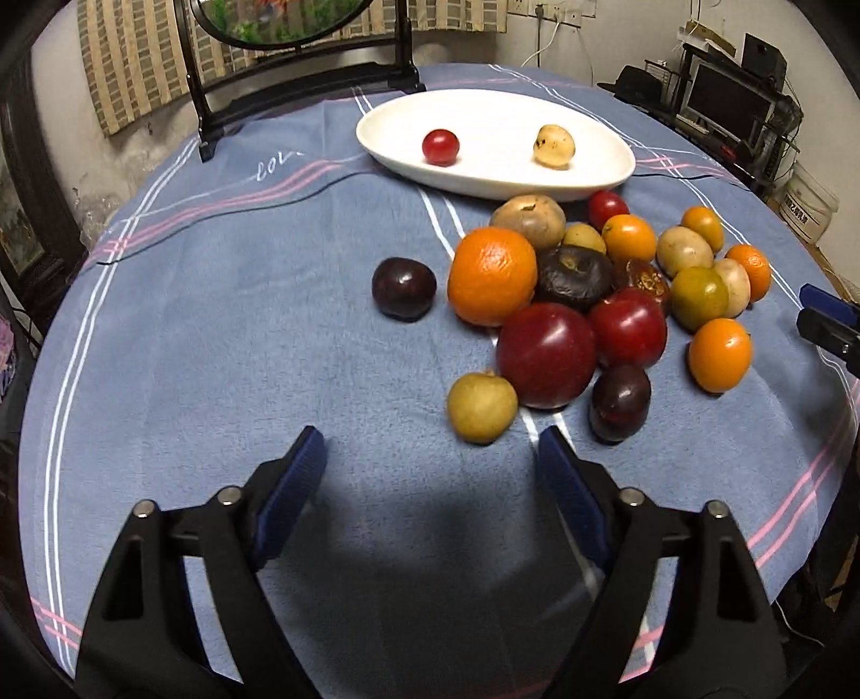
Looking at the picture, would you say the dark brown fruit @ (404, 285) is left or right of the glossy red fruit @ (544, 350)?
Left.

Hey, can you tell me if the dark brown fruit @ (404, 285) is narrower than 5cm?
Yes.

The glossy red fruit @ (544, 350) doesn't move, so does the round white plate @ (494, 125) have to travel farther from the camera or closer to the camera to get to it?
Closer.

